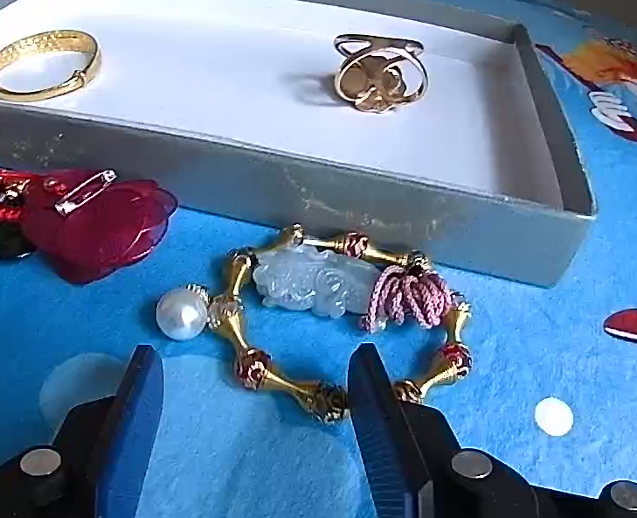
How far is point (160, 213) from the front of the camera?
14.8 cm

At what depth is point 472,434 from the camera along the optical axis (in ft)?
0.44

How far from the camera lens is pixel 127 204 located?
14.8 cm

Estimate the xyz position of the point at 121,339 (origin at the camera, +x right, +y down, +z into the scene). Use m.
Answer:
(-0.054, 0.023, 0.141)

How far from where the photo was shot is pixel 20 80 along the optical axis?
0.741ft

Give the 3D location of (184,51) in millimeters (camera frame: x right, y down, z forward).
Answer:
(-67, -107, 257)

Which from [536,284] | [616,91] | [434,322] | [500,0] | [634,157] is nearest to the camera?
[434,322]

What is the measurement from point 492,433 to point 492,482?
6.4cm

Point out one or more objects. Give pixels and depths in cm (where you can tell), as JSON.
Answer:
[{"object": "loose pearl", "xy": [182, 315], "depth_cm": 13.9}, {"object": "gold ring", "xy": [377, 74]}, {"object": "gold bangle", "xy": [45, 66]}, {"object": "gold-link bracelet", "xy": [337, 335]}, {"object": "grey tray", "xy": [162, 156], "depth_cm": 16.2}]

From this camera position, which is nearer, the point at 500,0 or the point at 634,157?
the point at 634,157

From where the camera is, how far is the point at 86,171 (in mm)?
157

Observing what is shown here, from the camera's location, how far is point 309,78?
0.25 m

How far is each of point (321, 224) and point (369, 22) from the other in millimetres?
166

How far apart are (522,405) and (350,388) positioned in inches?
2.18

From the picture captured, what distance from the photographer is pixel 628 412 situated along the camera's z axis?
14.3cm

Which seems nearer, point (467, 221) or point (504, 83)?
point (467, 221)

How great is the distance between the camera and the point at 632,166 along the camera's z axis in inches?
9.54

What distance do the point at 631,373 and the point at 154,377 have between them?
0.14 metres
